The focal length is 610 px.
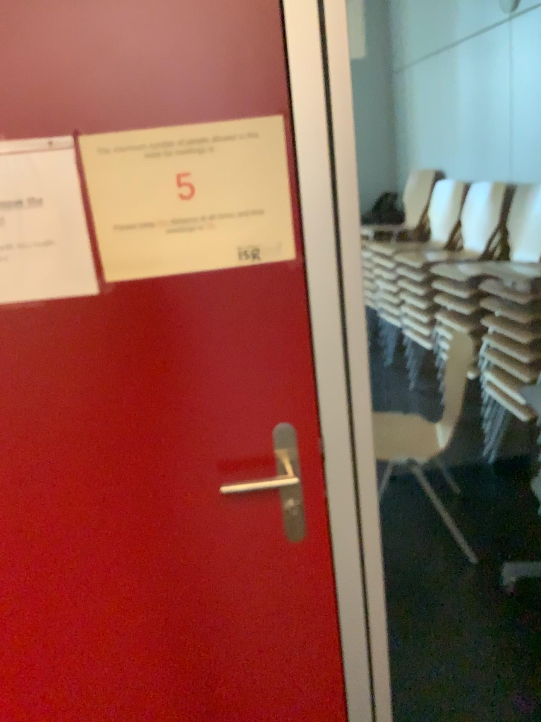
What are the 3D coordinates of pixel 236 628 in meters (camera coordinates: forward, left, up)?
(1.15, 0.06, -0.52)

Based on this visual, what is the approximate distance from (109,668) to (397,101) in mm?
2273

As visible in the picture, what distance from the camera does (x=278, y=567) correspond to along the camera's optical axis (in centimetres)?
113

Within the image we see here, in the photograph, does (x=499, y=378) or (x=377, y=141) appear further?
(x=499, y=378)

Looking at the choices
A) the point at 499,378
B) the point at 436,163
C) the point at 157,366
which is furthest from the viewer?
the point at 499,378

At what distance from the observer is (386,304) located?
3.08 metres

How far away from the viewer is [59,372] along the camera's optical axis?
977mm

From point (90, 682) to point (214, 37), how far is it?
3.70 ft

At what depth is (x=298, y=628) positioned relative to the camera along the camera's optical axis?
1.17 m

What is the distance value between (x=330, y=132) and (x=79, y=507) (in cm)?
74

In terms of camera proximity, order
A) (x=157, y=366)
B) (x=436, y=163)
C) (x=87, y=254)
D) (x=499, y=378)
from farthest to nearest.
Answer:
(x=499, y=378) > (x=436, y=163) > (x=157, y=366) > (x=87, y=254)

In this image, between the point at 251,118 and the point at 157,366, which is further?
the point at 157,366

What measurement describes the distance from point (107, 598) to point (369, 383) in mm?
1857

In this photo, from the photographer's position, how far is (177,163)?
35.6 inches

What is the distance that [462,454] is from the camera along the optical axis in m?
3.09

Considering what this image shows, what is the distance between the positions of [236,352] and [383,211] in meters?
1.75

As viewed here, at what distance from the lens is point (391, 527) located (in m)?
2.65

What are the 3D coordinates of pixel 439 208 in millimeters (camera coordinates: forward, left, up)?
(2619, -729, 617)

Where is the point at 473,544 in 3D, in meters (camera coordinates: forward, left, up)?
(2.47, -0.82, -0.77)

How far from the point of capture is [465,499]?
276cm

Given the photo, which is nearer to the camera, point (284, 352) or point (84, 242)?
point (84, 242)

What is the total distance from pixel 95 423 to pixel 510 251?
244 centimetres

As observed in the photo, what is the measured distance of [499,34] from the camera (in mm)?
3018
